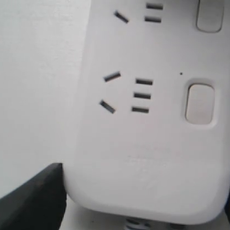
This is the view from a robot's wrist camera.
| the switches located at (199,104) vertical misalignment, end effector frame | 39 mm up |
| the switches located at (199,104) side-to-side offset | 21 mm to the right |
